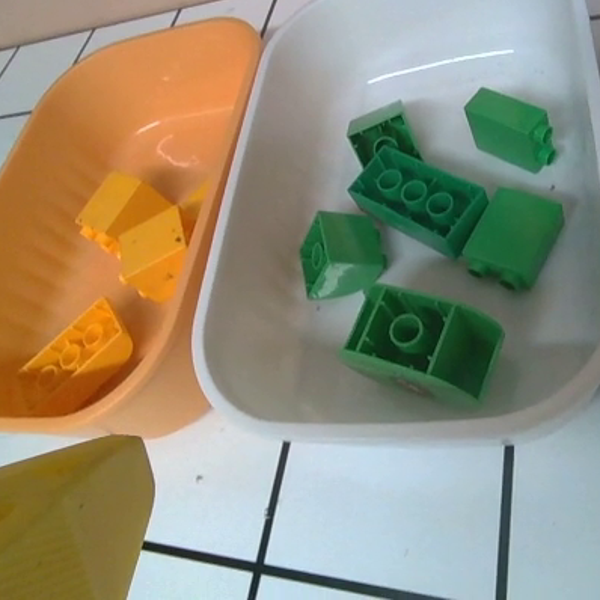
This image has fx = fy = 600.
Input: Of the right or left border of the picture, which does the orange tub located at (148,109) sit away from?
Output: right
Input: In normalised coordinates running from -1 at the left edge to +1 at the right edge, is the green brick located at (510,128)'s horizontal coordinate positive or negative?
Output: positive
